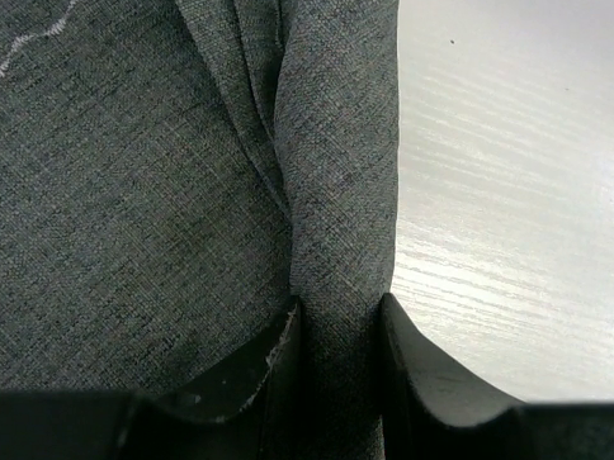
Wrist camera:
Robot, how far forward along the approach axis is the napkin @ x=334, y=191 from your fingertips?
1.6 centimetres
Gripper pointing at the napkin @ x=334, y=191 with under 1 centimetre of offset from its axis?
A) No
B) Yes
A)
